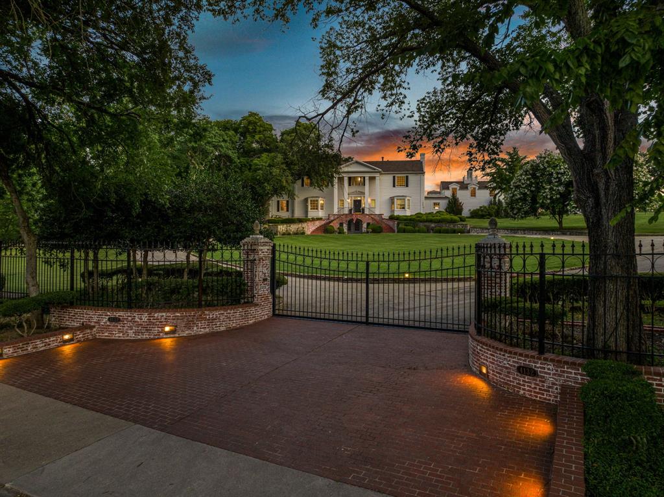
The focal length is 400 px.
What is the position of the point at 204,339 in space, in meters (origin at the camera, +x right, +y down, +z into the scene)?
(-3.07, 2.20, 9.66)

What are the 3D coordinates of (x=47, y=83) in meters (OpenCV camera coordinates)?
(-7.11, -4.13, 10.01)

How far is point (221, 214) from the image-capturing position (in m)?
13.3

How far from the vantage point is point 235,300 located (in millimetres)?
11570

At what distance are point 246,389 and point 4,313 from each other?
22.2 ft

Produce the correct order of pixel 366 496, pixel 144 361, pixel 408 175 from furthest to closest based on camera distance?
pixel 408 175
pixel 144 361
pixel 366 496

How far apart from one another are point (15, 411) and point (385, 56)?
30.6 feet

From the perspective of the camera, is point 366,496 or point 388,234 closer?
point 366,496

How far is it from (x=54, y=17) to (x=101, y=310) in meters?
6.62

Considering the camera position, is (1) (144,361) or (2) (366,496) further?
(1) (144,361)

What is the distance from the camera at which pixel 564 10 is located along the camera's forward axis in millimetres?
4957

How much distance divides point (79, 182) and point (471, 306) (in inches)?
483

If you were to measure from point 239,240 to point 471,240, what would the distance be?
85.0ft

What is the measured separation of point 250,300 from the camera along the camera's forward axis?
37.8 feet

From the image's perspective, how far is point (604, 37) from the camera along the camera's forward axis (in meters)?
3.88

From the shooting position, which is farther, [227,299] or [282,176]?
[282,176]

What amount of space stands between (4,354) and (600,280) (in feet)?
36.9

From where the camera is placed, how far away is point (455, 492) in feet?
12.4

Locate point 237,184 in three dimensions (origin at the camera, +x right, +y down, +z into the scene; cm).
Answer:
(-336, -227, 1428)

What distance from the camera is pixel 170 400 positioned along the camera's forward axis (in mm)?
6008

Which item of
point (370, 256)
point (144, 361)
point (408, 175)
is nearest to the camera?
point (144, 361)

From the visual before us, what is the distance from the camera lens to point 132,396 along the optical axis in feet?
20.1

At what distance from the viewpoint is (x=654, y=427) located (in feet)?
14.2
